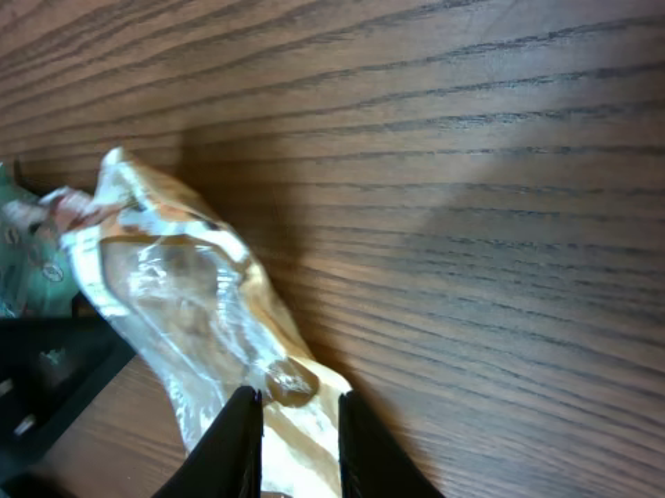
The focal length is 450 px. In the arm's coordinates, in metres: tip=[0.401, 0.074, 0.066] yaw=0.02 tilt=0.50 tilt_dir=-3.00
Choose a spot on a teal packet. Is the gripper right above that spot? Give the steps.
Teal packet: pixel (21, 274)
Spot straight below the gripper: (415, 263)
Offset right in the image ≈ -0.212 m
Offset up in the image ≈ -0.055 m
Image right, in the arm's axes = (cos(yaw), sin(yaw)) = (cos(0.02), sin(0.02)) = (1.000, 0.020)
Image up, in the arm's axes = (-sin(yaw), cos(yaw)) = (-0.020, 1.000)
Move = offset right × image right + offset up × image up = -0.212 × (1.000, 0.020) + (-0.055) × (-0.020, 1.000) = (-0.211, -0.059) m
Goal = tip + move = (0.401, 0.074) + (-0.211, -0.059) = (0.190, 0.015) m
Distance to move = √((-0.211)² + (-0.059)²) = 0.219 m
Lined up (within 0.02 m)? 0.219 ≥ 0.02, so no
